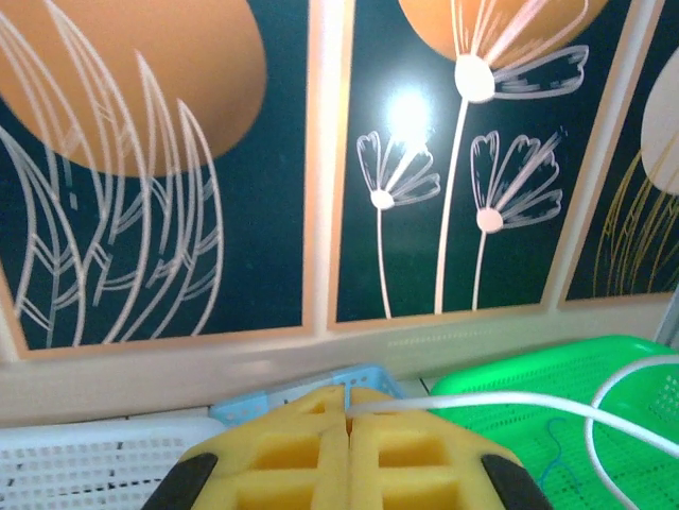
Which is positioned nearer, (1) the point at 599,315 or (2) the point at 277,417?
(2) the point at 277,417

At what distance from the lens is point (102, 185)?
0.407 meters

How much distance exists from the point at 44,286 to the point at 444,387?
441 mm

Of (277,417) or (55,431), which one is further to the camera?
(55,431)

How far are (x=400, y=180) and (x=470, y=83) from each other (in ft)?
0.410

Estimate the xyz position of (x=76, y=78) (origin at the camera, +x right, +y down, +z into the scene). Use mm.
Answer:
(-228, -157, 364)

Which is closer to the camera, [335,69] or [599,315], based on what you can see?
[335,69]

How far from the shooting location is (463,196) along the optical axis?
50.4cm

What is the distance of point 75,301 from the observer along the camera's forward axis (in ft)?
1.474

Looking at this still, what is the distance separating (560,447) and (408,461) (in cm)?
54.2

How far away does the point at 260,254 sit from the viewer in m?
0.476

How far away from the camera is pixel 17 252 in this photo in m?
0.414

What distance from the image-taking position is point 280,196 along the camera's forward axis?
1.484 feet

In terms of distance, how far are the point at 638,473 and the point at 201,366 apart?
0.533 metres

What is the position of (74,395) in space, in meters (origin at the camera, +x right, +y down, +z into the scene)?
(-0.314, 0.165, 0.496)

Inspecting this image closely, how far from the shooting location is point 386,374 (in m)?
0.500

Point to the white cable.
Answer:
(499, 400)

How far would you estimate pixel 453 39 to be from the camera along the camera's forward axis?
42.4 centimetres
